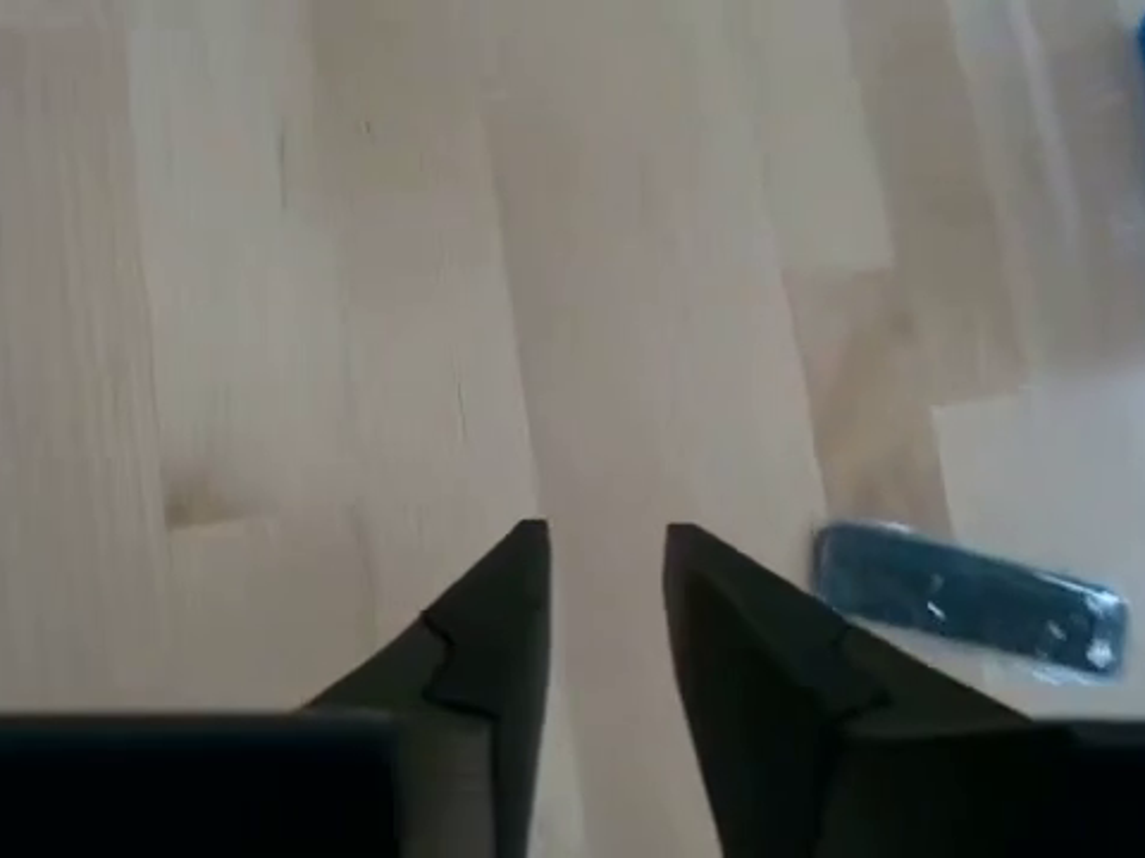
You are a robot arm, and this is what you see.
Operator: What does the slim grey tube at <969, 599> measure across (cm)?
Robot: 3.0
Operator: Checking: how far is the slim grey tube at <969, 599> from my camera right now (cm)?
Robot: 24.9
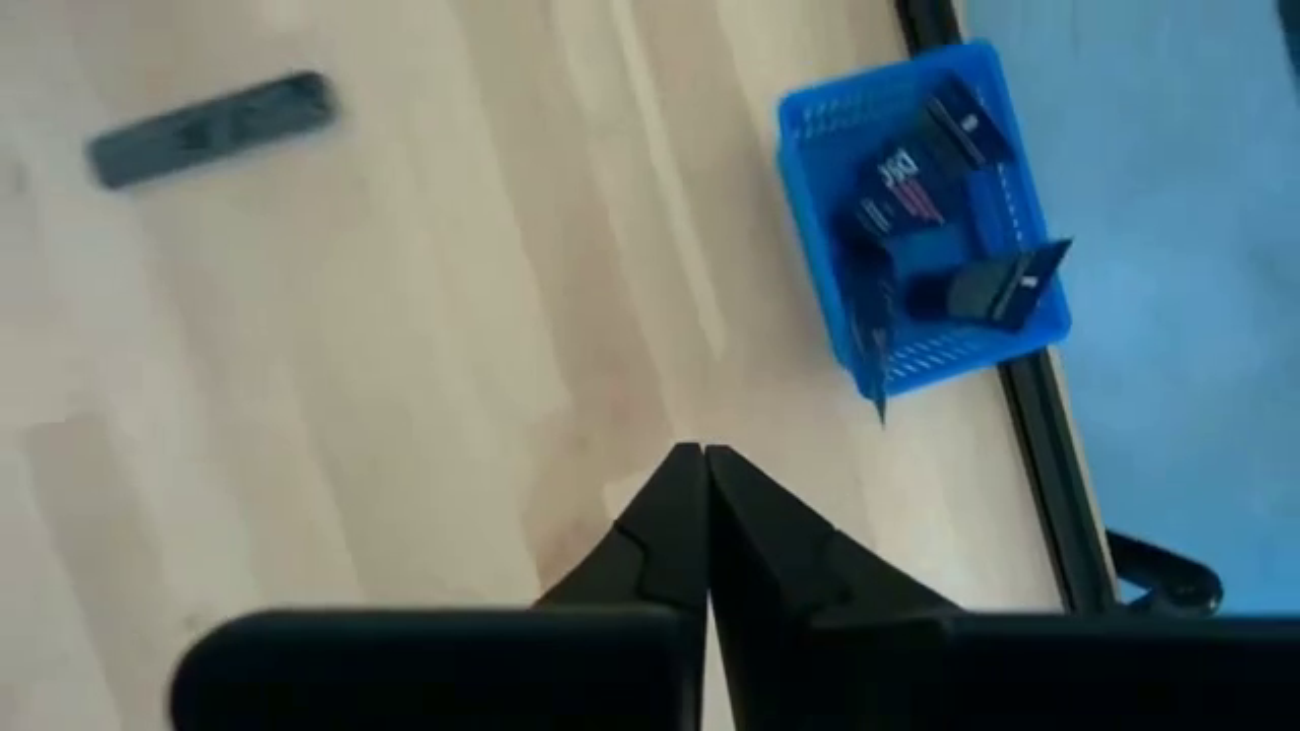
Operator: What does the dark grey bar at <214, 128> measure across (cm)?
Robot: 3.0
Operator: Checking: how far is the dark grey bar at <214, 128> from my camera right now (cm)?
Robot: 34.3
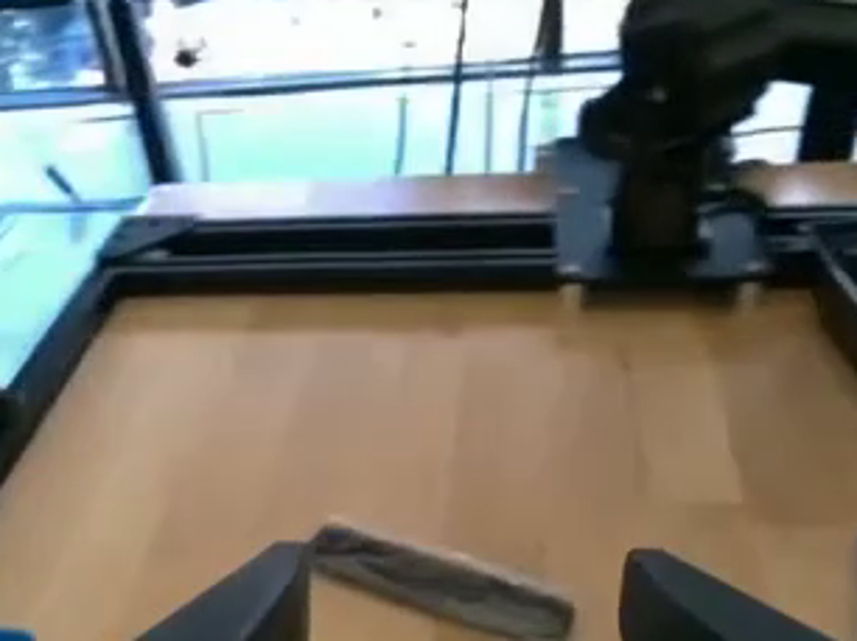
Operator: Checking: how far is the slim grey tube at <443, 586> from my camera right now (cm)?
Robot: 40.3
